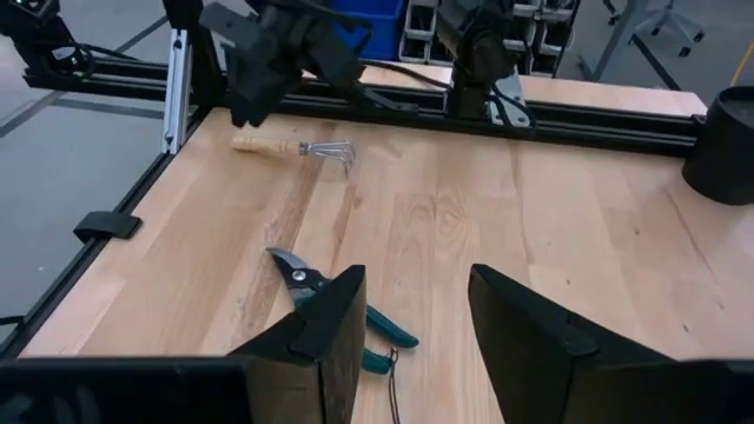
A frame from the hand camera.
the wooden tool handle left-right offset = Left 164 millimetres.
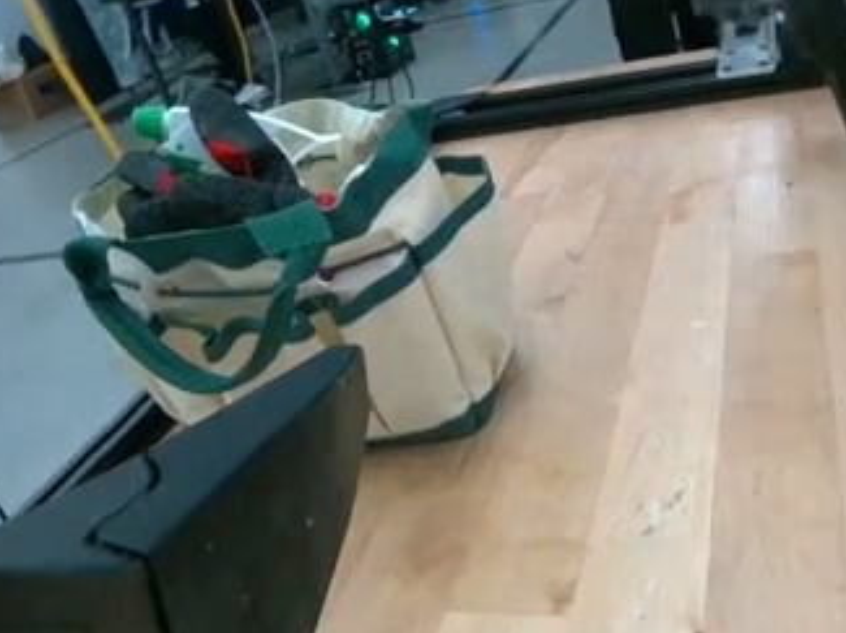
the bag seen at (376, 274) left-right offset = Left 71 millimetres.
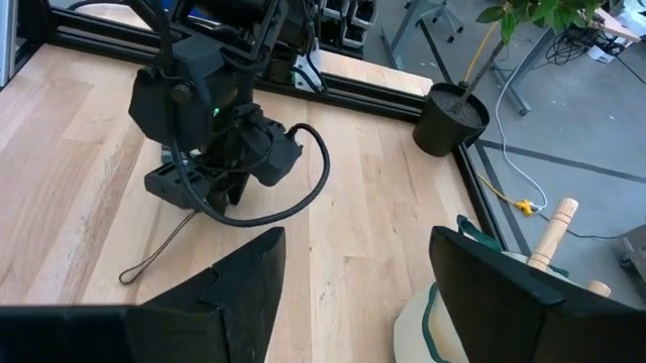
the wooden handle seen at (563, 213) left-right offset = Right 235 millimetres.
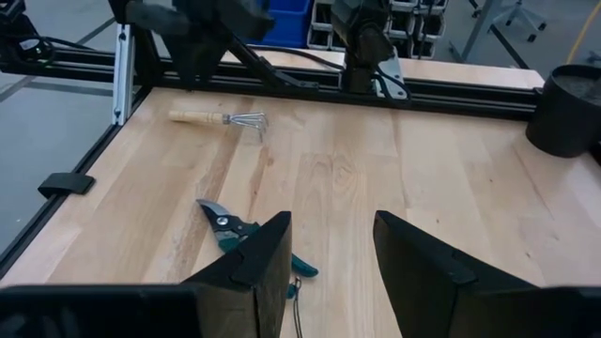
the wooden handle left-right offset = Left 199 millimetres.
